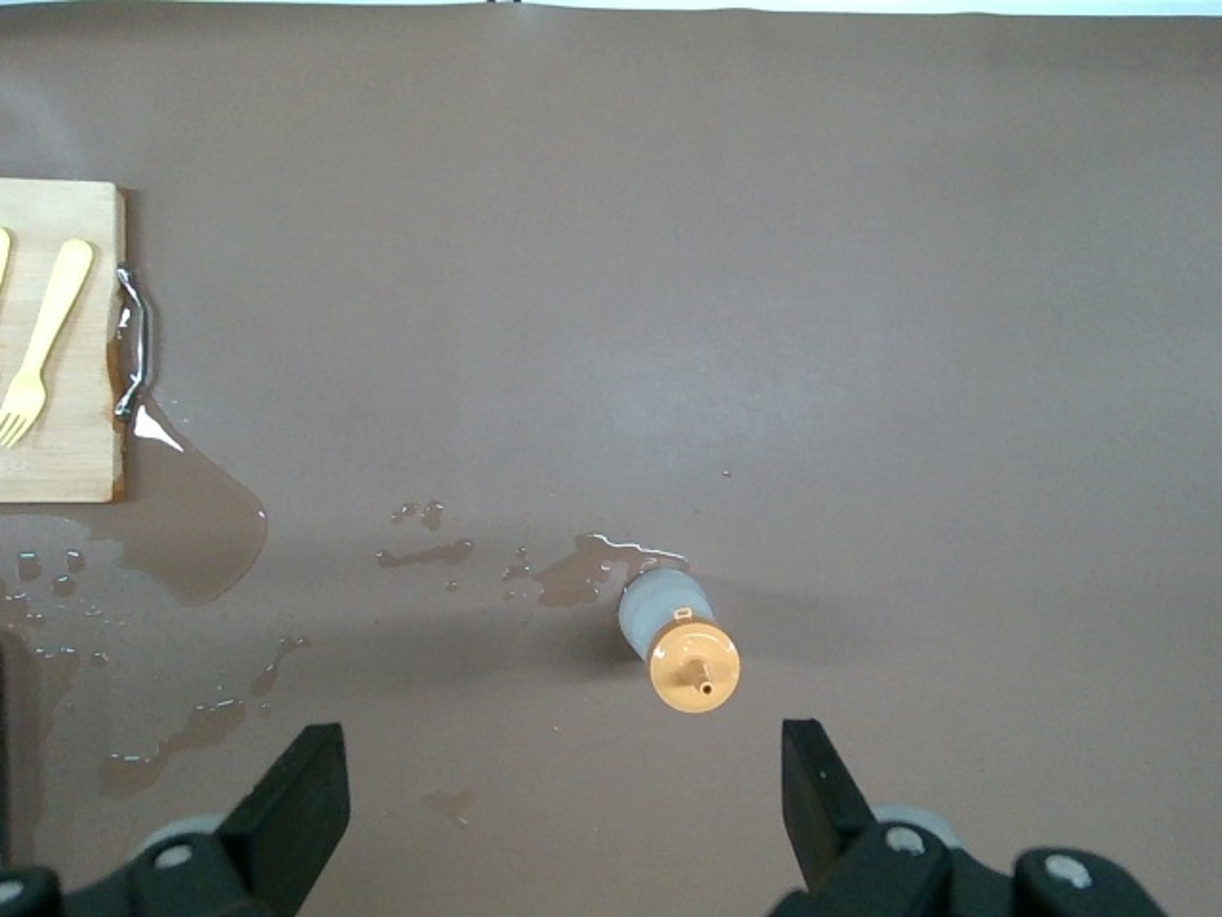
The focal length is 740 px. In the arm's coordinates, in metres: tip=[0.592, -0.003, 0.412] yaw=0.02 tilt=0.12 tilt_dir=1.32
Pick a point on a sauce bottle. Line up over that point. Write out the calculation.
Sauce bottle: at (682, 644)
Going straight down, the gripper lands at: (580, 539)
Error right in the image ≈ 0.059 m
Error up in the image ≈ -0.045 m
Image right, in the arm's axes = (cos(yaw), sin(yaw)) = (cos(0.02), sin(0.02)) = (1.000, 0.020)
Image up, in the arm's axes = (-sin(yaw), cos(yaw)) = (-0.020, 1.000)
Move = error right · image right + error up · image up = 0.059 · (1.000, 0.020) + (-0.045) · (-0.020, 1.000) = (0.060, -0.044) m
Target = tip + move = (0.592, -0.003) + (0.060, -0.044) = (0.652, -0.047) m
Distance to move = √(0.060² + (-0.044)²) = 0.074 m
Lined up already (within 0.02 m)? 0.074 ≥ 0.02, so no
